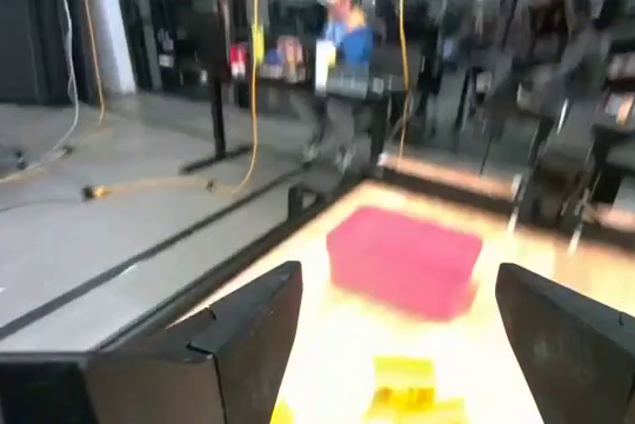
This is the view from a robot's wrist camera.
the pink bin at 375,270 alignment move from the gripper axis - 0.001 m left, then 0.162 m down
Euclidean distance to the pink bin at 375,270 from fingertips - 0.350 m
